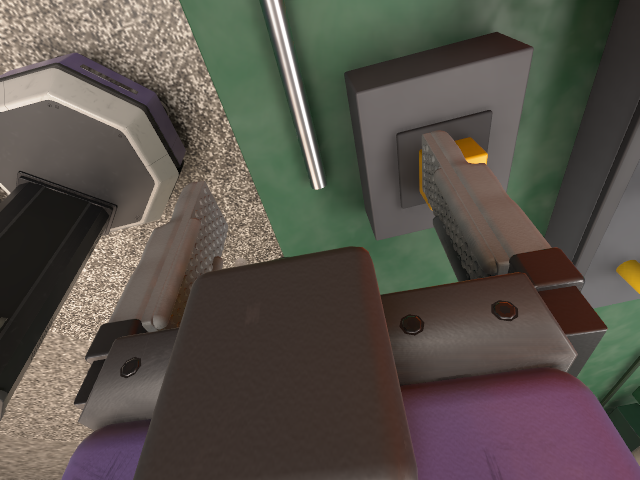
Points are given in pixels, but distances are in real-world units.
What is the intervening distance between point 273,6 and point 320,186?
14.2 centimetres

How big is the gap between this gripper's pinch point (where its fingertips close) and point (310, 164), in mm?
149

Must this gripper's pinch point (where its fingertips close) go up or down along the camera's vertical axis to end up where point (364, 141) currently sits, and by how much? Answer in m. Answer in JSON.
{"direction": "up", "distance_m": 0.047}

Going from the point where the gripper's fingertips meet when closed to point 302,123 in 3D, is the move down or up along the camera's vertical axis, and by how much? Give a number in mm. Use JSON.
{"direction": "up", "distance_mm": 68}

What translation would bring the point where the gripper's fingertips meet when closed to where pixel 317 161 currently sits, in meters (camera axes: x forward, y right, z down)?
(0.143, 0.000, -0.043)

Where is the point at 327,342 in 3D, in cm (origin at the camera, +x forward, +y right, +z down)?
(4.4, 0.1, 1.3)

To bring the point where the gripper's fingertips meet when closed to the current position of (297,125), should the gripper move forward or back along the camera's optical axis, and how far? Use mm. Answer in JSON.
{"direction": "forward", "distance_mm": 120}

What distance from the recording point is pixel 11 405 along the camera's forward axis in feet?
7.270

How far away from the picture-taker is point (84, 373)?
6.780 ft

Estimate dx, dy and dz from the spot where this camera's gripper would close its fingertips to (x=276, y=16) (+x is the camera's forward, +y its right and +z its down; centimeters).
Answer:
(6.8, -2.7, -12.1)

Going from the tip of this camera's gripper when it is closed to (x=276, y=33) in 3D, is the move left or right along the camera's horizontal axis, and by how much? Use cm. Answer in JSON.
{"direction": "left", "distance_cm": 2.8}

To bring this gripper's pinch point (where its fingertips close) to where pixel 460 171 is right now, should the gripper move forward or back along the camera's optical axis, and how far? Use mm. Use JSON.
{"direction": "back", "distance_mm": 40}

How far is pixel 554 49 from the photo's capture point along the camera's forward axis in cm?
27.3

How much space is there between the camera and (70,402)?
227.4 centimetres

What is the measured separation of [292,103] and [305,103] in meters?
0.010

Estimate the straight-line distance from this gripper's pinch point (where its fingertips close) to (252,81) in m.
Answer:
0.153

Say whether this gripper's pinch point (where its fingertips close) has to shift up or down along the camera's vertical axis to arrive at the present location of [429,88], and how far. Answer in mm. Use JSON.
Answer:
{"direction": "up", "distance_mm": 78}

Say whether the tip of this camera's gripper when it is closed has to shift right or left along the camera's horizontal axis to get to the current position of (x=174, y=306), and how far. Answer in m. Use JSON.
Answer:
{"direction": "left", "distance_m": 0.045}

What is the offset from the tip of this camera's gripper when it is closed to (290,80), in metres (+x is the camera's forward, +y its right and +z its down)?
(0.095, -0.020, -0.092)
